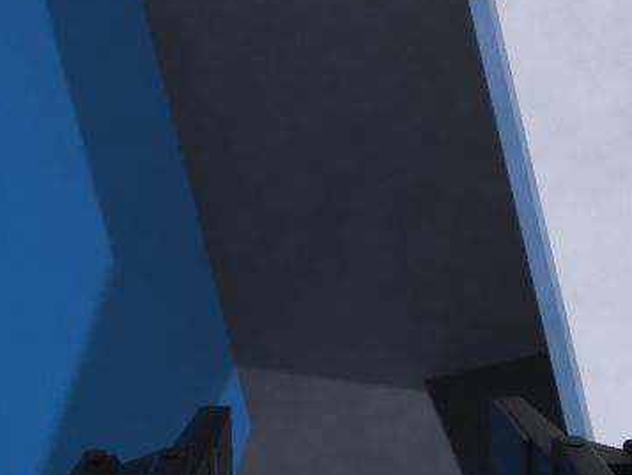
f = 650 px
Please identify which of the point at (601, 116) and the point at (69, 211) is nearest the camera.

point at (601, 116)

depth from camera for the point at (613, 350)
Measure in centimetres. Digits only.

24

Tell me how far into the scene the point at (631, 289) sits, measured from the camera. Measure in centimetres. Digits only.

24

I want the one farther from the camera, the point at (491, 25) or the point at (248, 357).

point at (248, 357)

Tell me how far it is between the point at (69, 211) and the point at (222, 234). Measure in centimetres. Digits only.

46

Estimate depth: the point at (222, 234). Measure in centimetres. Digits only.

99

